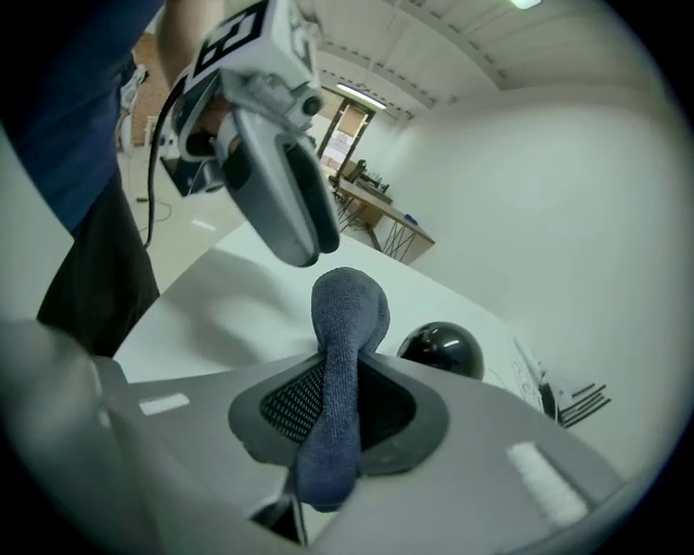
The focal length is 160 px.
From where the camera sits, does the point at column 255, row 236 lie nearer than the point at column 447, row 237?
Yes

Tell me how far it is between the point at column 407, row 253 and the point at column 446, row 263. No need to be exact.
Roughly 538 mm

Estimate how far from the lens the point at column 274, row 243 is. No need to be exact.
Roughly 83 mm

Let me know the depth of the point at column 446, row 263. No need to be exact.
Roughly 1131 mm

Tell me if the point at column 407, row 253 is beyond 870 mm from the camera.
Yes

